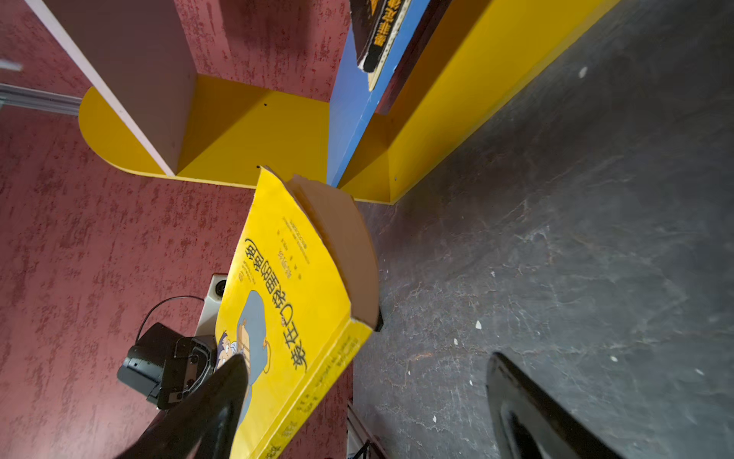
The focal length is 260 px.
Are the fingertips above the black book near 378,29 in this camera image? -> No.
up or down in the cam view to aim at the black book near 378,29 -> Up.
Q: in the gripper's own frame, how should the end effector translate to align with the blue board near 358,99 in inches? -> 0.1 inches left and 2.8 inches up.
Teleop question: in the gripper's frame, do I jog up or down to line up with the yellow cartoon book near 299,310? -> Down.
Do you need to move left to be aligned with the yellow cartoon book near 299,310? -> Yes.
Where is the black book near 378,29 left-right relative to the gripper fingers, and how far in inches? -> 0.6 inches right.
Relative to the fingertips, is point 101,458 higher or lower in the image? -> Lower.
